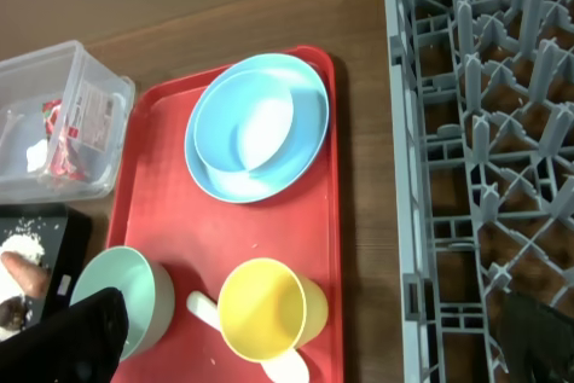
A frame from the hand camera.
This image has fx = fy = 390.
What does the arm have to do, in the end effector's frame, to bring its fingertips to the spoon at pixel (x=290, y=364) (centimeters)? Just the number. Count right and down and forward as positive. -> [-2.1, 23.8, 17.3]
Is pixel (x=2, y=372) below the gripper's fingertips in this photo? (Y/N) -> Y.
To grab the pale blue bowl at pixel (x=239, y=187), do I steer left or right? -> left
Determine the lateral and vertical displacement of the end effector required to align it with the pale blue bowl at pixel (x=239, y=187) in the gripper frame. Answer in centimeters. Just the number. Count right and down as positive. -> [-8.4, 13.5]
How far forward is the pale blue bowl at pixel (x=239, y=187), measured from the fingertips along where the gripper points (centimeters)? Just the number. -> 31.7
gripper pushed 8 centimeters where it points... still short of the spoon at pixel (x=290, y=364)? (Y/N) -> Y.
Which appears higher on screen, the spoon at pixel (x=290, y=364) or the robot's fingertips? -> The robot's fingertips.
